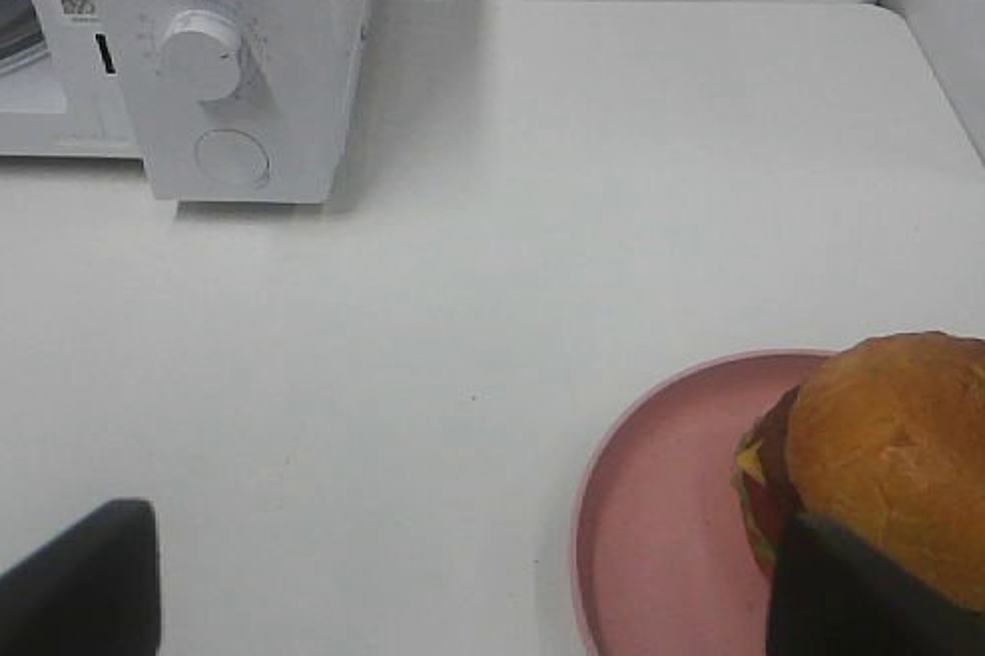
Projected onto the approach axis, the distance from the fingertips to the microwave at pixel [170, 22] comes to 36 cm.
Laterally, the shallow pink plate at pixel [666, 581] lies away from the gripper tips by 7 cm right.
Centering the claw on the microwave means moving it 13 cm left and 4 cm up.
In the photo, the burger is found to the right of the gripper.
